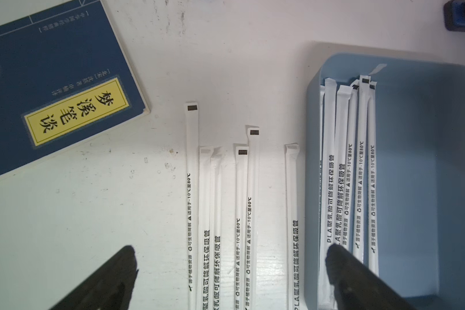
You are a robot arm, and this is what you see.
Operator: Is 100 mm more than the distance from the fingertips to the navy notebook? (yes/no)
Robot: no
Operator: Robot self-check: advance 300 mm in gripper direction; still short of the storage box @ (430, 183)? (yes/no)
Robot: no
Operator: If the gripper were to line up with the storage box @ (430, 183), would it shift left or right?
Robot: right
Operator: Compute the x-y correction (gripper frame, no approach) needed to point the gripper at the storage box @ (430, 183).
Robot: 238 mm right, 57 mm down
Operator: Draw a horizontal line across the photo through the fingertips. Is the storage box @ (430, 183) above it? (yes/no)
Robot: yes
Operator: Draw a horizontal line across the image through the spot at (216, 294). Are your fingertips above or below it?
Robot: above
